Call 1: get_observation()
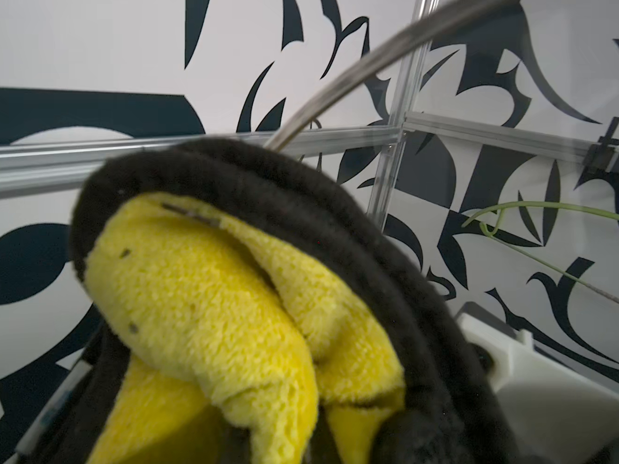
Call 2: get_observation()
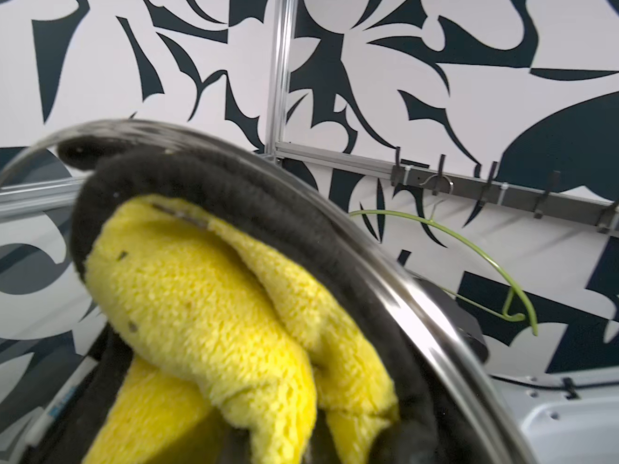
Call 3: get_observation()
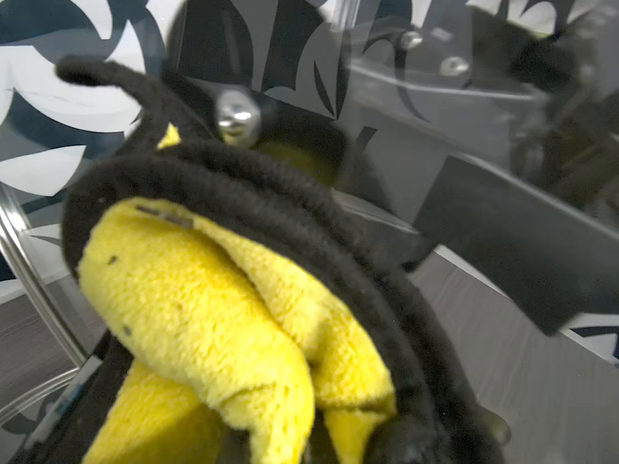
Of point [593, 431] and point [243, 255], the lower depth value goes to point [243, 255].
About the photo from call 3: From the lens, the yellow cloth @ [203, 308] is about 7.1 cm away.
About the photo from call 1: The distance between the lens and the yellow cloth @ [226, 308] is 6.9 cm.
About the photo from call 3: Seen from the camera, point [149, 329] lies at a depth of 7.1 cm.
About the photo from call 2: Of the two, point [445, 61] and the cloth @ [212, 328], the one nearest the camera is the cloth @ [212, 328].
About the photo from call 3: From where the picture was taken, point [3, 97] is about 31.5 cm away.
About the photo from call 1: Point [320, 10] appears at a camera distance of 46.1 cm.
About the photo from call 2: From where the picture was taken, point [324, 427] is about 7.0 cm away.
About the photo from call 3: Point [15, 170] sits 35.6 cm from the camera.
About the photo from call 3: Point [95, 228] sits 7.2 cm from the camera.
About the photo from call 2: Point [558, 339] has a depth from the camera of 59.1 cm.
